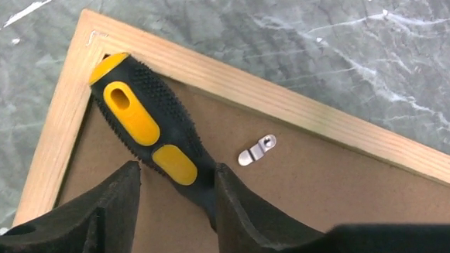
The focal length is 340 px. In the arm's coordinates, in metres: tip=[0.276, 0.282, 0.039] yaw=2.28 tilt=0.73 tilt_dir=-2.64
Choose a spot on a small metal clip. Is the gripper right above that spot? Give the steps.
Small metal clip: pixel (251, 155)
Where the gripper would land: (175, 170)
Error right in the picture ≈ 0.042 m
Error up in the picture ≈ 0.001 m
Picture right, in the arm's axes = (cos(yaw), sin(yaw)) = (cos(2.28), sin(2.28)) = (-0.651, 0.759)
Picture up, in the arm's axes = (-sin(yaw), cos(yaw)) = (-0.759, -0.651)
Move = error right × picture right + error up × picture up = 0.042 × (-0.651, 0.759) + 0.001 × (-0.759, -0.651) = (-0.028, 0.031) m
New position = tip + move = (0.276, 0.282) + (-0.028, 0.031) = (0.248, 0.313) m
Distance to move = √((-0.028)² + 0.031²) = 0.042 m
Lined up (within 0.02 m)? 0.042 ≥ 0.02, so no
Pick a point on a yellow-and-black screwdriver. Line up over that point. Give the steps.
Yellow-and-black screwdriver: pixel (139, 104)
Where the gripper would land: (175, 170)
Error right in the picture ≈ -0.014 m
Error up in the picture ≈ 0.031 m
Picture right, in the arm's axes = (cos(yaw), sin(yaw)) = (cos(2.28), sin(2.28)) = (-0.651, 0.759)
Picture up, in the arm's axes = (-sin(yaw), cos(yaw)) = (-0.759, -0.651)
Move = error right × picture right + error up × picture up = -0.014 × (-0.651, 0.759) + 0.031 × (-0.759, -0.651) = (-0.014, -0.031) m
New position = tip + move = (0.276, 0.282) + (-0.014, -0.031) = (0.262, 0.251) m
Distance to move = √((-0.014)² + (-0.031)²) = 0.034 m
Lined up before the move (within 0.02 m)? 0.034 ≥ 0.02, so no
